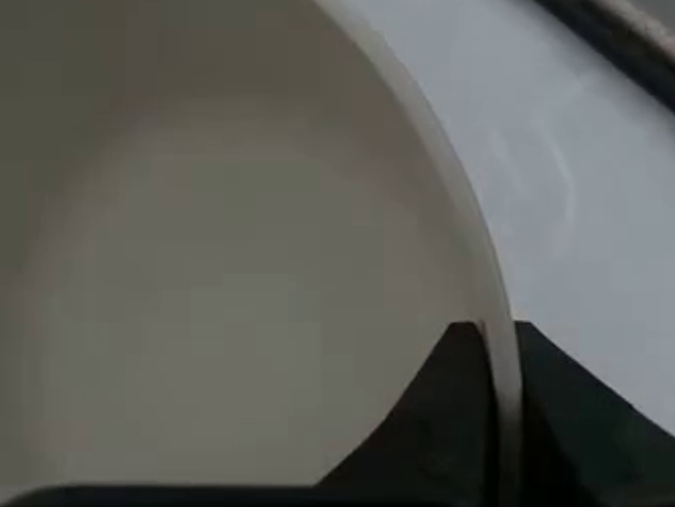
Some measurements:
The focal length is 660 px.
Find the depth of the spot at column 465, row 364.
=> around 8.6 centimetres
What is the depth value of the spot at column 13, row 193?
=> around 16.2 centimetres
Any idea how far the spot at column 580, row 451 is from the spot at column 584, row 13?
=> around 38.1 centimetres
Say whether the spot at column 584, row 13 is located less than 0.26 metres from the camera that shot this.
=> nope
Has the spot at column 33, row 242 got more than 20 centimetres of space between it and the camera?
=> nope
